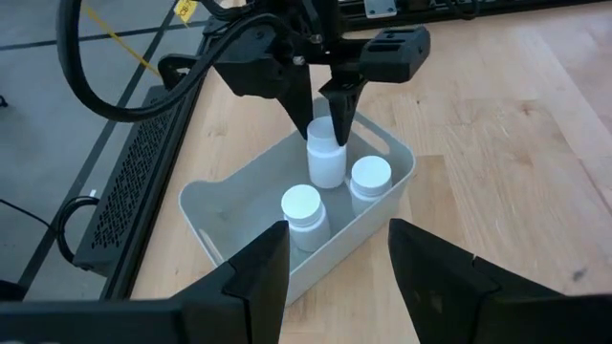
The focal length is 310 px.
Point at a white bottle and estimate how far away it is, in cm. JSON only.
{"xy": [370, 172], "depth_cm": 28.0}
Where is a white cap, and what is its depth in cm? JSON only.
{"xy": [300, 202], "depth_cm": 27.4}
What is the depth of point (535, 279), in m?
0.28
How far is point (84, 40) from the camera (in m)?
2.60
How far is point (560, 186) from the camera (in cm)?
32.5
